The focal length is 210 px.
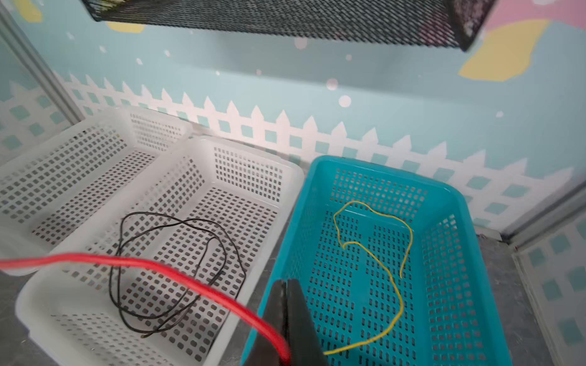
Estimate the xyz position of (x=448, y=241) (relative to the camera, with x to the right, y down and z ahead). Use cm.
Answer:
(25.6, 8.9, 36.0)

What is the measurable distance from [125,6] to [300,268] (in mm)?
407

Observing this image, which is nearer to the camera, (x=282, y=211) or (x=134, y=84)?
(x=282, y=211)

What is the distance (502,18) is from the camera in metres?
0.272

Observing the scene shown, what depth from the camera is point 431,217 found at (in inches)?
16.42

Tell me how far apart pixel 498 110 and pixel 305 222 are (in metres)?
0.347

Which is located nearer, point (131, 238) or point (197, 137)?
point (131, 238)

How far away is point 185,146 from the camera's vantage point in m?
0.437

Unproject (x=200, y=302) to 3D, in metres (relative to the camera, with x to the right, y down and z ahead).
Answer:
(-0.151, 0.182, 0.346)

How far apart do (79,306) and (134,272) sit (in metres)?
0.081

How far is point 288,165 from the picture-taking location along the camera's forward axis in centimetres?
41.1

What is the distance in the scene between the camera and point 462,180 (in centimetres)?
43.6

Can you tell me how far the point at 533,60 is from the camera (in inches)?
11.44

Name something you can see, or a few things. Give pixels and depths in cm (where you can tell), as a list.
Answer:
- yellow cable (399, 295)
- black cable (172, 223)
- teal basket (454, 197): 38.0 cm

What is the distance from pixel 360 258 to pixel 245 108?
37.4 centimetres

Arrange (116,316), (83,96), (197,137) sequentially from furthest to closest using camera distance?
(83,96) > (197,137) > (116,316)

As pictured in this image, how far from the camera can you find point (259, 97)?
1.445ft

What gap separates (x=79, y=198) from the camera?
464 millimetres
